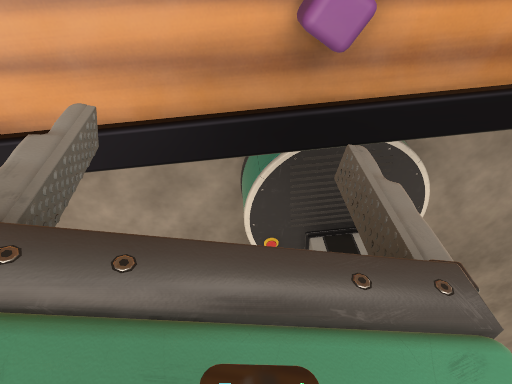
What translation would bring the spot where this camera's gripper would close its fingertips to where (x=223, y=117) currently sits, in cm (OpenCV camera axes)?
(-1.3, -4.0, 12.9)

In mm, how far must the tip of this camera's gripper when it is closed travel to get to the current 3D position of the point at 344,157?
55

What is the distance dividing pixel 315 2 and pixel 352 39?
0.114 feet

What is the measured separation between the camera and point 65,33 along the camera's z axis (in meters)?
0.252

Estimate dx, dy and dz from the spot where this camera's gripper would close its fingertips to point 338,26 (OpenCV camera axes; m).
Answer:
(0.067, -0.086, 0.069)

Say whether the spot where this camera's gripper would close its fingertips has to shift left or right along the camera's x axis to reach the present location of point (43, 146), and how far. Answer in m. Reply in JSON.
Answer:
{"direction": "left", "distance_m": 0.055}

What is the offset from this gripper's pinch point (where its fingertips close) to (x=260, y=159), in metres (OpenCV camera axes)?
(0.027, -0.074, 0.886)

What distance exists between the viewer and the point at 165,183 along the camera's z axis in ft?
4.275

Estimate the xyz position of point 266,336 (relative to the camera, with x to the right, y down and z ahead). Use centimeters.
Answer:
(0.2, 2.5, 6.3)

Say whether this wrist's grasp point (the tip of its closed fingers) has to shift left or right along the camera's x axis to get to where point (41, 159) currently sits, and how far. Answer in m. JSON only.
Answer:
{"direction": "left", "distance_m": 0.053}

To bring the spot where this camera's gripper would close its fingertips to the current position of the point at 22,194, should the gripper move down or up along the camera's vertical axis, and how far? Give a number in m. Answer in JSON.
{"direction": "down", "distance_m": 0.022}

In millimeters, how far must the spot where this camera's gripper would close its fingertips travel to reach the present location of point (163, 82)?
145

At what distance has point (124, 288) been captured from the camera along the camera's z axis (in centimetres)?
6.5

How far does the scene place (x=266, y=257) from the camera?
0.079 meters

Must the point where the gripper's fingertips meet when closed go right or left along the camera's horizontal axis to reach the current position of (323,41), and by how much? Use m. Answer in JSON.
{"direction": "right", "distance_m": 0.059}

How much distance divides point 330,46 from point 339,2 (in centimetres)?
2.8

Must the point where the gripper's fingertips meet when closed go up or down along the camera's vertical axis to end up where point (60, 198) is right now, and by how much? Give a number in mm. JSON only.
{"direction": "down", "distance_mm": 23}

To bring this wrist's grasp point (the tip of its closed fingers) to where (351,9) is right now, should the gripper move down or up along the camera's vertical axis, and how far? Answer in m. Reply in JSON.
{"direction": "up", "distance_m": 0.095}

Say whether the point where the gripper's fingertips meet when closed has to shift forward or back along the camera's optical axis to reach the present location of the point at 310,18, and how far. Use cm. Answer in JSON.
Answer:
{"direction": "forward", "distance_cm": 6.6}

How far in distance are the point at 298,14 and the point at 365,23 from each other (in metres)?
0.045
